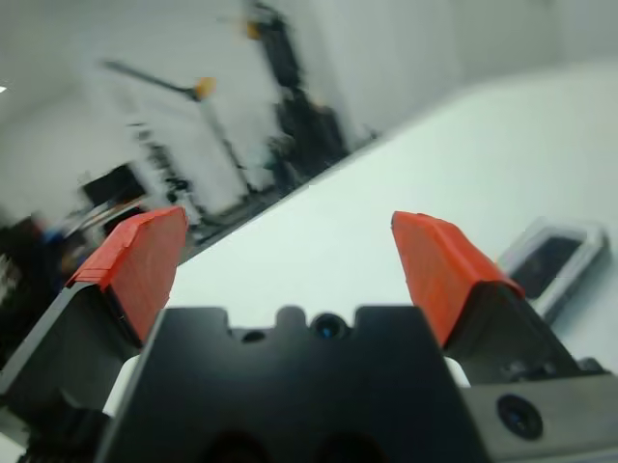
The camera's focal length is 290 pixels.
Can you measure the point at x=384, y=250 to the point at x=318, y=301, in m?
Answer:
0.115
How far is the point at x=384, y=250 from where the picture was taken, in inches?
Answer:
15.2
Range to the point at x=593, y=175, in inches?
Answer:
13.2
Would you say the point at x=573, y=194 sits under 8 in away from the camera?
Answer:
No
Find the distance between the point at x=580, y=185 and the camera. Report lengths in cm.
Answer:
32.9
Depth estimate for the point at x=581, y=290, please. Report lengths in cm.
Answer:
21.8
